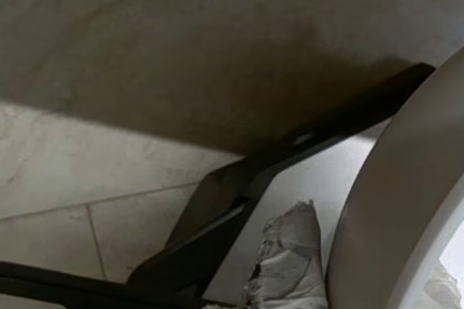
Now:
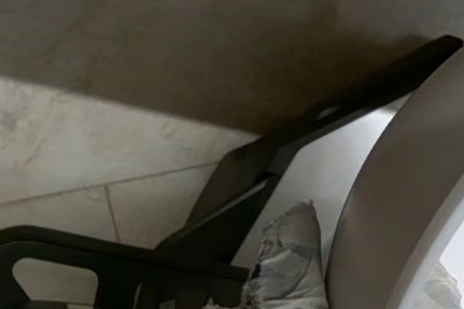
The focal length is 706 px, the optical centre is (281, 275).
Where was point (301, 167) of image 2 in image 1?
[277, 192]
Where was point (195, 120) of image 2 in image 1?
[176, 140]
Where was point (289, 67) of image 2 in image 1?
[269, 88]
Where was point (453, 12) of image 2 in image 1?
[431, 35]
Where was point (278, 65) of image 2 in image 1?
[258, 86]
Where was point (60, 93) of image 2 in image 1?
[42, 113]
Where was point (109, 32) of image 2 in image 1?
[91, 54]
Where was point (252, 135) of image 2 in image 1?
[234, 155]
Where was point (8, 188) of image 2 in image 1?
out of view
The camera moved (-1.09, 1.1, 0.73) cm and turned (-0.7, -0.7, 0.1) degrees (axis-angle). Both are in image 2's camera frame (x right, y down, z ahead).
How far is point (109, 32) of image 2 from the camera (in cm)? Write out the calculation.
In image 1: (91, 54)
Lens distortion: small
Without the rotation = (91, 54) rotated by (0.7, 0.7, -0.1) degrees = (99, 46)
Parallax in y = 46 - 32 = 14 px
Pixels from centre = 46 - 275 = -229 px
Depth = (focal length · move down - pixels from centre · move ahead) / parallax = (706 · 1.1 - (-229) · 0.73) / 14 = (776.6 - (-167.17)) / 14 = 943.77 / 14 = 67.4 cm
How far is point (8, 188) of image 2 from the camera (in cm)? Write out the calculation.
In image 1: out of view, so can't triangulate
Estimated depth ≈ 69.8 cm
